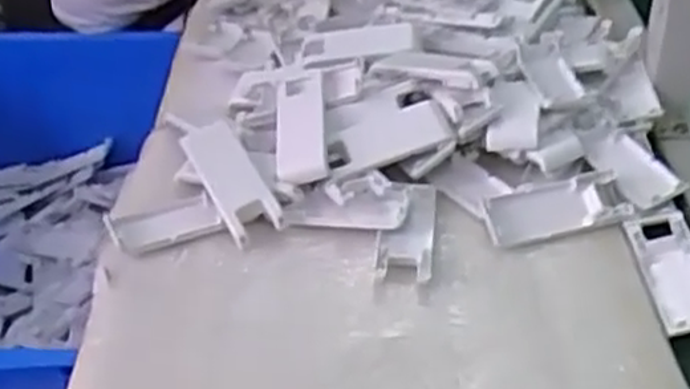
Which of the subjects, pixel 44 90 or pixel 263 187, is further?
pixel 44 90

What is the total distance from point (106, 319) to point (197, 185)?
13.1 centimetres

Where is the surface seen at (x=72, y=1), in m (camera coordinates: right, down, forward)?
(-0.333, -0.235, 1.127)

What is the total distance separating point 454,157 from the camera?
0.69 metres

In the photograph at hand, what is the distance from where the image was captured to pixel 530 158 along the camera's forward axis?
669 mm

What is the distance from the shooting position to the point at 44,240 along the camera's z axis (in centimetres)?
100.4

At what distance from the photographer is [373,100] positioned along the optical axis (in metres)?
0.68

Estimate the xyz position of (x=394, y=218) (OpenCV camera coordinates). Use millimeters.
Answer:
(35, 17, 632)

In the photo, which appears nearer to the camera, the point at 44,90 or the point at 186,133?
the point at 186,133

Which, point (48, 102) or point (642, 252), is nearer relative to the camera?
point (642, 252)

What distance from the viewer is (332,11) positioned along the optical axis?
86.8 cm

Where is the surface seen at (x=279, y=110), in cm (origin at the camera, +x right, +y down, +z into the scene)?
(-5.0, -6.4, 69.9)

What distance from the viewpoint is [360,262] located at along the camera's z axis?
60.5 centimetres

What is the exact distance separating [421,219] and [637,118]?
20.2cm

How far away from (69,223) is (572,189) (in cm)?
62.3

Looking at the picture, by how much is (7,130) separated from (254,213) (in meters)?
0.55

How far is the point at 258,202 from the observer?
0.64 m

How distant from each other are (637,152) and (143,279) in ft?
1.20

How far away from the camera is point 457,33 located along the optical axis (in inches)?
31.70

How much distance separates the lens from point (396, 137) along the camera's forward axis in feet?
2.17

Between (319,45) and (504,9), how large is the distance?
185 millimetres

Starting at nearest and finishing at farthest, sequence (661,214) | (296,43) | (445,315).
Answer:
(445,315) → (661,214) → (296,43)

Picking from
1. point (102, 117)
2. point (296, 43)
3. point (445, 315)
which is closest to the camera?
point (445, 315)
